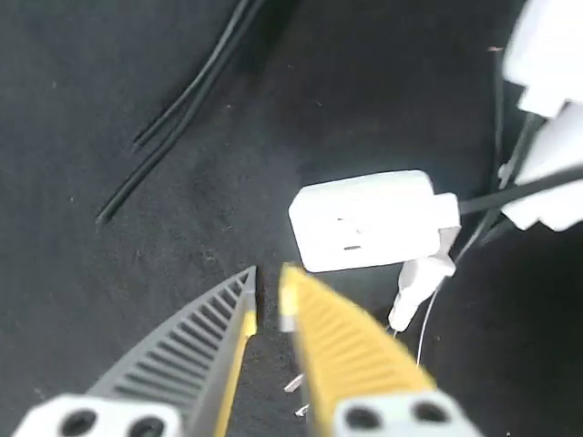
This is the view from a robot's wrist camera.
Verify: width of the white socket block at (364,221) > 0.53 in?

yes

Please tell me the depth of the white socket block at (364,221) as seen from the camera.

approximately 5.4 in

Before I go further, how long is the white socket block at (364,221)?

approximately 2.2 in

